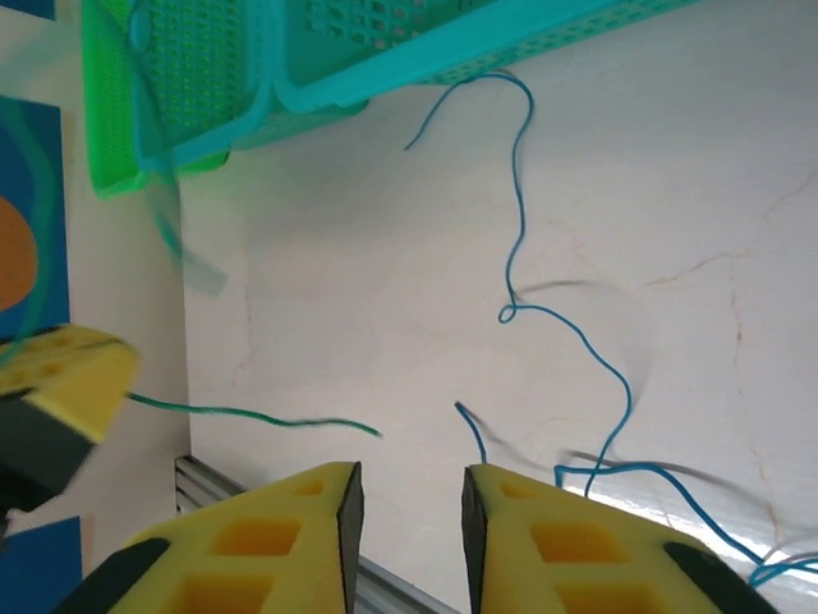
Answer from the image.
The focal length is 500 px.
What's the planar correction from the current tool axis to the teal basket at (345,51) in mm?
39 millimeters left, then 74 millimeters up

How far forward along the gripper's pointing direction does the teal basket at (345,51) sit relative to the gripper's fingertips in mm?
255 millimeters

